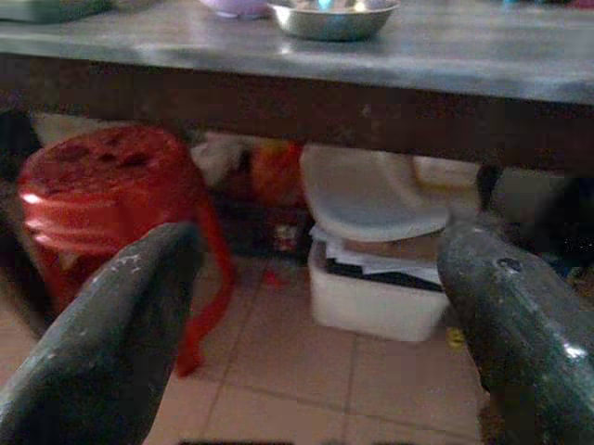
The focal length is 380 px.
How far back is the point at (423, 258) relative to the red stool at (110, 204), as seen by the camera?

178 millimeters.

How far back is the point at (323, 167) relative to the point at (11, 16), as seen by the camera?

513 millimeters.

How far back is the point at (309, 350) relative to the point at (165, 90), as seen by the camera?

504 millimeters.

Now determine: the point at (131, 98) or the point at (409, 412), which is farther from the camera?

The point at (409, 412).

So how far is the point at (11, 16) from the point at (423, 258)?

739 millimeters.

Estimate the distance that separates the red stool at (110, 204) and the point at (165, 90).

283 millimeters.

